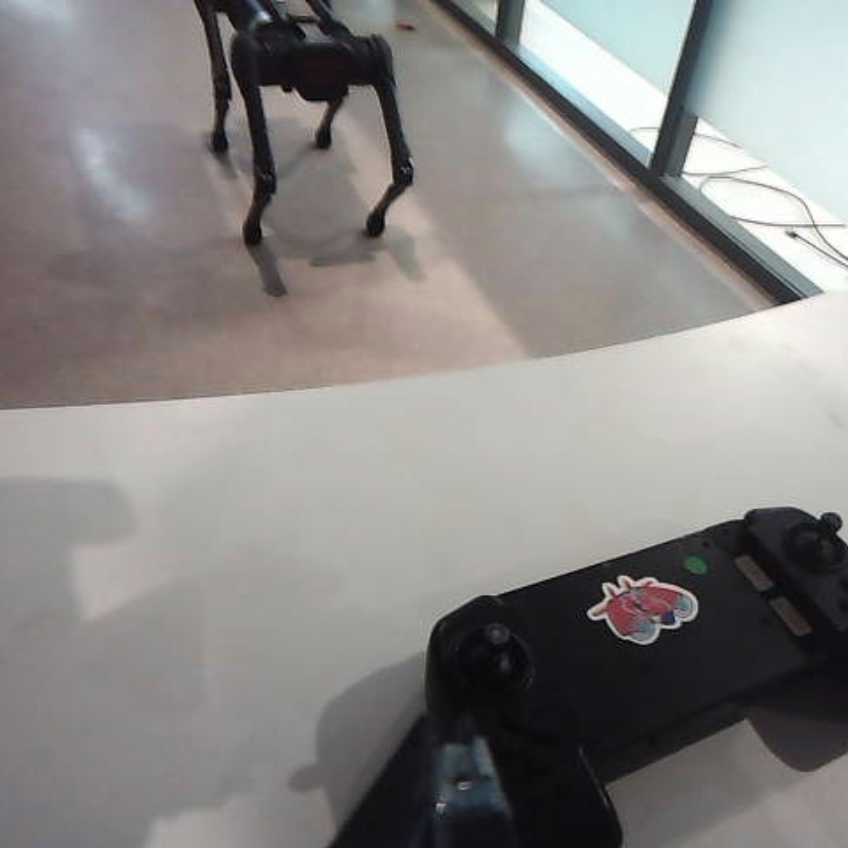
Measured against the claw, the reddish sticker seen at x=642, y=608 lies right.
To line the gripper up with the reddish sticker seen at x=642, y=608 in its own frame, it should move 6.2 cm to the right and 16.2 cm down.
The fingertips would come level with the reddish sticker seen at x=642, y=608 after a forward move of 20.6 cm.
